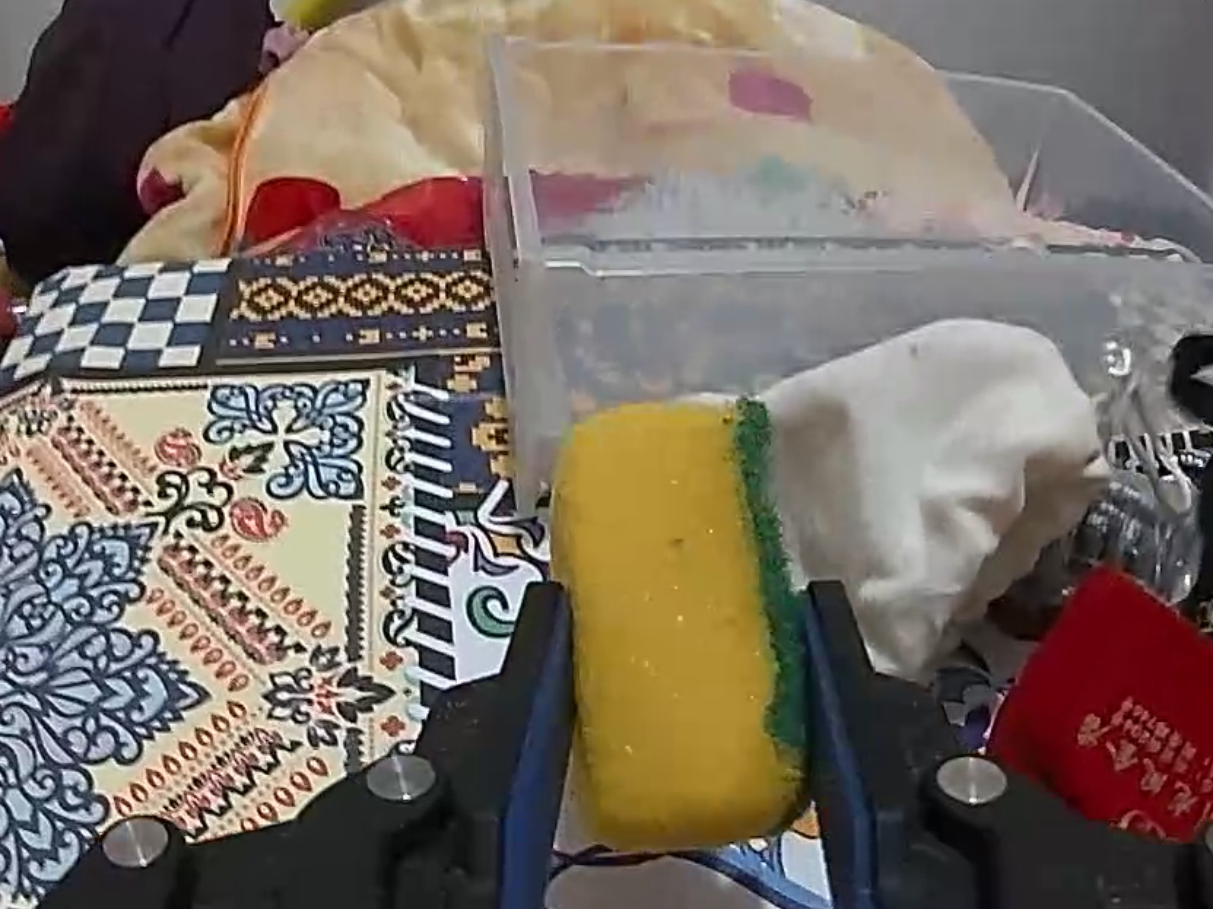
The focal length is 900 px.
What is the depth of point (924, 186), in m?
0.38
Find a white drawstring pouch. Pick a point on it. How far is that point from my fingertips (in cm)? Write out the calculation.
Where the fingertips would meet: at (689, 618), depth ≈ 13.1 cm
White drawstring pouch: at (946, 464), depth ≈ 16.9 cm
Ahead = object depth − fingertip depth = 16.9 − 13.1 = 3.8 cm
Right of the fingertips ≈ 5.0 cm
Down from the fingertips ≈ -1.9 cm
Total distance = √(ahead² + right² + down²) = √(3.8² + 5.0² + (-1.9)²) = 6.6 cm
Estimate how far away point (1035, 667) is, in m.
0.15
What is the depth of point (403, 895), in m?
0.06
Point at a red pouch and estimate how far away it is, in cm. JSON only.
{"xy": [1180, 741], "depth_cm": 14.0}
